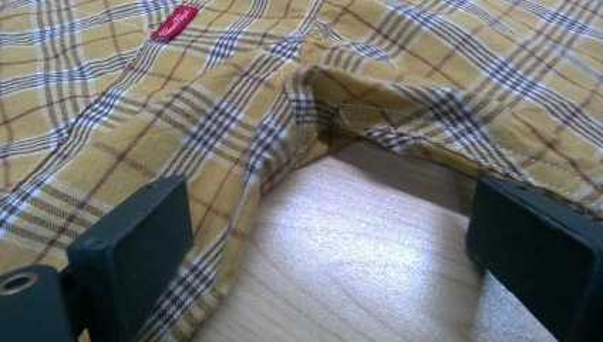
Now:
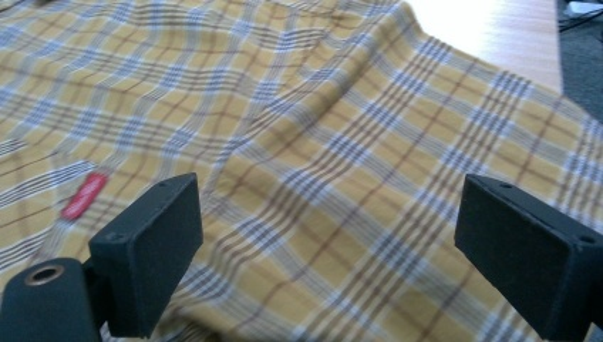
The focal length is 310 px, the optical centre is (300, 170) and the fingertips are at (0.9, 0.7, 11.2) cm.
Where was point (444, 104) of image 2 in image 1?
out of view
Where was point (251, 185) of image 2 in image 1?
[356, 14]
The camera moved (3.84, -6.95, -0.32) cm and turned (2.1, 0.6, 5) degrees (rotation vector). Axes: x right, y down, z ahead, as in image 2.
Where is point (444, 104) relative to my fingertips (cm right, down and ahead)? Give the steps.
Match in image 1: out of view, so can't triangulate
Estimated depth ≈ 16.8 cm
Right of the camera = (x − centre x) × depth / focal length = (444 − 300) × 16.8 / 310 = 7.8 cm
Down from the camera = (y − centre y) × depth / focal length = (104 − 170) × 16.8 / 310 = -3.6 cm
From the fingertips = (right, down, depth) − fingertips = (7.8, -3.6, 16.8) − (0.9, 0.7, 11.2) = (6.9, -4.3, 5.6) cm
Between the fingers? no
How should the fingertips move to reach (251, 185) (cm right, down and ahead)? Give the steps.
Match in image 1: (356, 14)
Lens distortion: small
Corrected for the turn = (356, 14) rotated by (-2.1, -0.6, -5) degrees = (339, 24)
Parallax in y = 24 − 185 = -161 px
Pixels from centre = 24 − 170 = -146 px
Depth = (focal length × move down − pixels from centre × move ahead) / parallax = (310 × (-6.95) − (-146) × (-0.32)) / (-161) = (-2154.5 − 46.72) / (-161) = -2201.22 / (-161) = 13.7 cm
Right of the camera = (x − centre x) × depth / focal length = (251 − 300) × 13.7 / 310 = -2.2 cm
Down from the camera = (y − centre y) × depth / focal length = (185 − 170) × 13.7 / 310 = 0.7 cm
From the fingertips = (right, down, depth) − fingertips = (-2.2, 0.7, 13.7) − (0.9, 0.7, 11.2) = (-3.1, 0.0, 2.5) cm
Between the fingers? no
